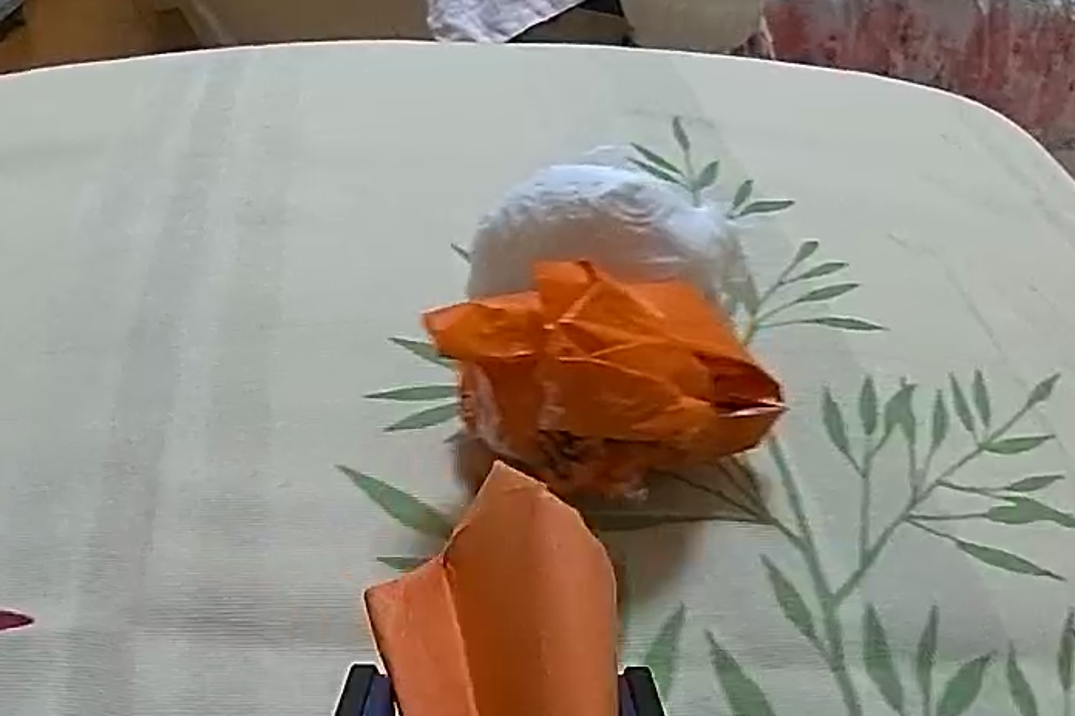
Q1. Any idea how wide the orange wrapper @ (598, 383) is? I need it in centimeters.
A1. roughly 5.2 cm

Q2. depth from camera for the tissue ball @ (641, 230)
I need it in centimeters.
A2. roughly 18.9 cm

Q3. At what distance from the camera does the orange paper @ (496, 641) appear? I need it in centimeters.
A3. roughly 11.3 cm

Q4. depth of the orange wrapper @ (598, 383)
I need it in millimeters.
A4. roughly 154 mm

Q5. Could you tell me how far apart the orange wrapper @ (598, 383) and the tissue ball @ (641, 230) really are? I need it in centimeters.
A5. roughly 5.0 cm

